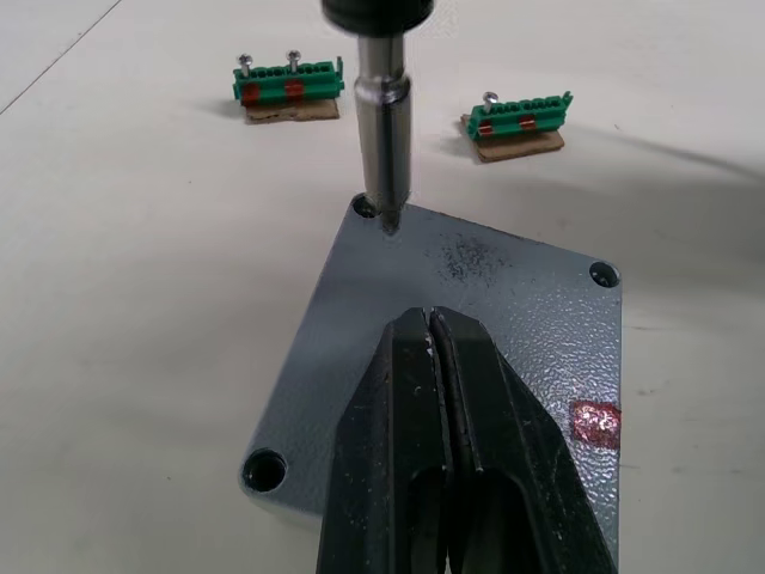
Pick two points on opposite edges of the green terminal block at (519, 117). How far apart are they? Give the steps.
Actual size ≈ 1.4 cm
Edges: (518, 102), (521, 133)
Apparent size = √((521 − 518)² + (133 − 102)²) = 31 px
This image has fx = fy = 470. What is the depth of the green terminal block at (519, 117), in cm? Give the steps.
Depth = focal length × actual size / apparent size = 470 × 1.4 / 31 = 21.2 cm
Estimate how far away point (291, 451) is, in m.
0.092
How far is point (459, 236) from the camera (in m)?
0.122
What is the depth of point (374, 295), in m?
0.112
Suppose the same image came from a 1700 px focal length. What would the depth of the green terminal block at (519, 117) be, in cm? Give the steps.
Depth = focal length × actual size / apparent size = 1700 × 1.4 / 31 = 76.8 cm
